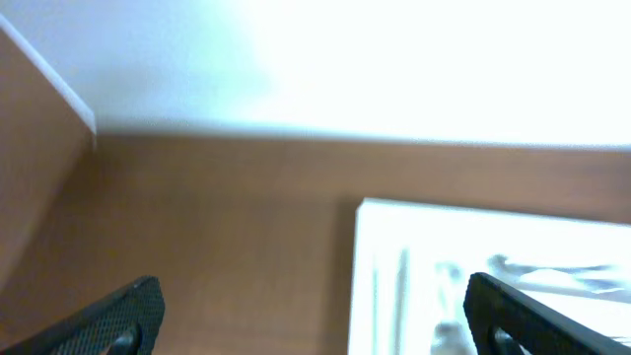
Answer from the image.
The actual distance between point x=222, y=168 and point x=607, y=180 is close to 0.684 m.
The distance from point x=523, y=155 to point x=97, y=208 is 0.781 m.
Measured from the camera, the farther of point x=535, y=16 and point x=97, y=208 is point x=97, y=208.
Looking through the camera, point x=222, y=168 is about 0.602 m away.
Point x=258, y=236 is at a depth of 0.534 m.
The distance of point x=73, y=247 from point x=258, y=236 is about 0.319 m.
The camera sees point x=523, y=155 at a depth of 0.582 m.
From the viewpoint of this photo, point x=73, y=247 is 0.540 m away.
